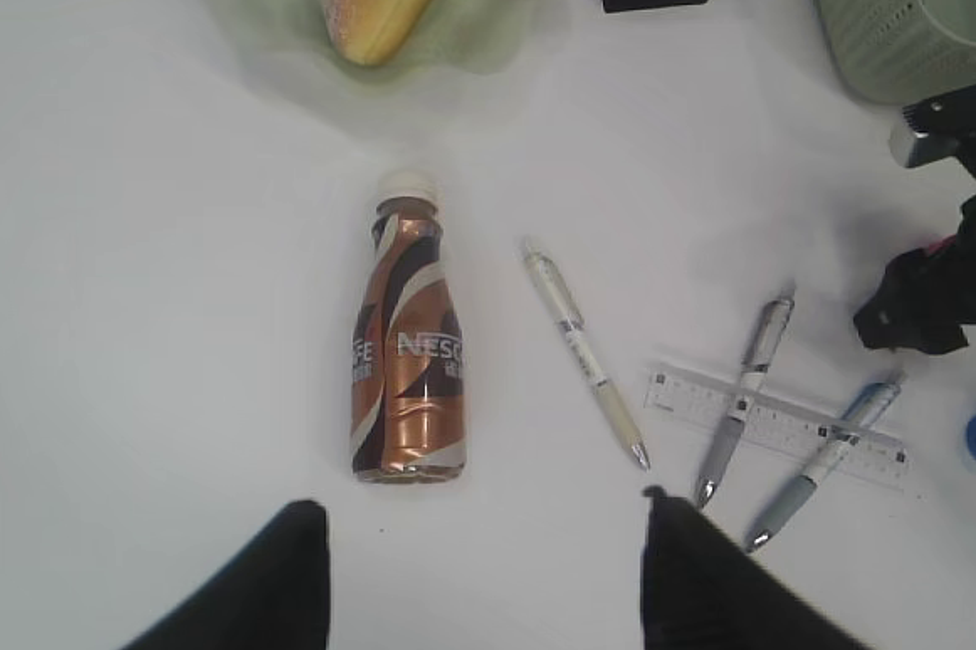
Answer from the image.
What lateral correction lines the TCP up with the ruler (inches)? Number only. Count right as positive.
Answer: 6.8
Check the distance from my fingertips to the pen at [545, 274]. Answer in inches. Number only.
Answer: 14.2
how far left-right is the bottle at [407, 335] relative to the hand
Answer in inches. Number only. Positive means right.
Answer: -1.5
